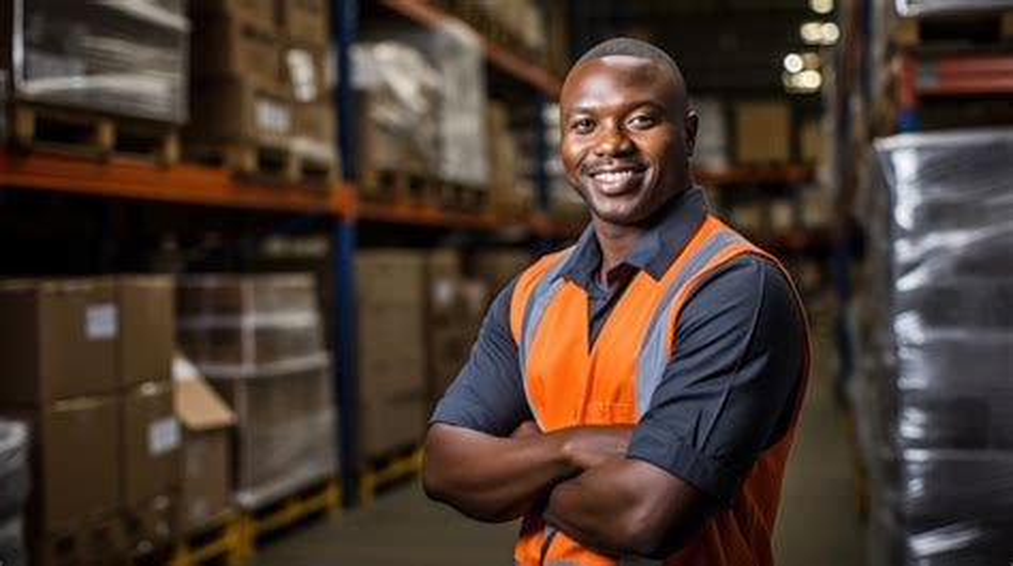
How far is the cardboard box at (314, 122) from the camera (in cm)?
621.5
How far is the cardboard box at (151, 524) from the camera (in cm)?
458.2
